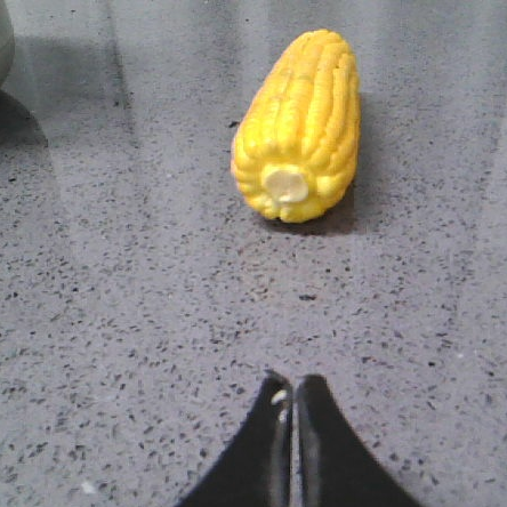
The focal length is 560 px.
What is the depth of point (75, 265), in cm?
22.0
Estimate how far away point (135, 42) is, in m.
0.45
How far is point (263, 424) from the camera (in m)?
0.09
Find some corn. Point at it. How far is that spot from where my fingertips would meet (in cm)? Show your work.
Where the fingertips would meet: pixel (298, 413), depth ≈ 11.7 cm
Corn: pixel (300, 127), depth ≈ 21.5 cm
Ahead = object depth - fingertip depth = 21.5 - 11.7 = 9.8 cm
Right of the fingertips ≈ 0.2 cm
Down from the fingertips ≈ -8.4 cm
Straight-line distance = sqrt(ahead^2 + right^2 + down^2) = sqrt(9.8^2 + 0.2^2 + (-8.4)^2) = 12.9 cm
